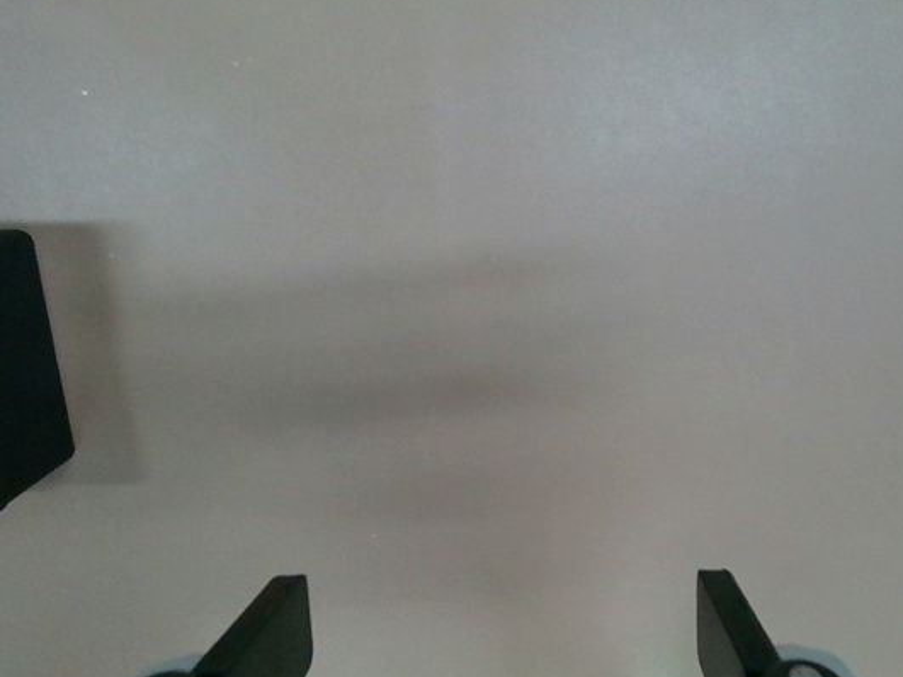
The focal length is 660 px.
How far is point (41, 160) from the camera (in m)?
0.581
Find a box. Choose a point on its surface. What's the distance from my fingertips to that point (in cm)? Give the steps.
Where the fingertips would meet: pixel (505, 584), depth ≈ 16.4 cm
Box: pixel (26, 361), depth ≈ 57.4 cm
Forward = object depth - fingertip depth = 57.4 - 16.4 = 41.0 cm
Right of the fingertips ≈ -44.9 cm
Down from the fingertips ≈ -4.5 cm
Straight-line distance = √(forward² + right² + down²) = √(41.0² + (-44.9)² + (-4.5)²) = 61.0 cm
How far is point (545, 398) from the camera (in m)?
0.611
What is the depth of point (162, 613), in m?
0.696
